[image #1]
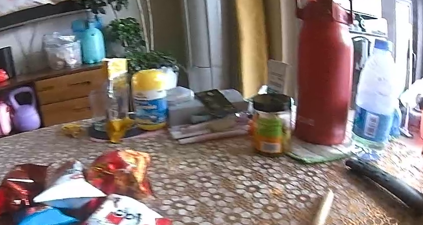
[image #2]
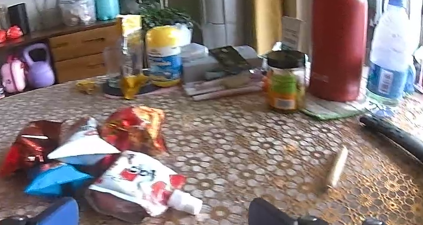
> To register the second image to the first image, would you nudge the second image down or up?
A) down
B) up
A
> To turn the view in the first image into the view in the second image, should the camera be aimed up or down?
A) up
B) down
B
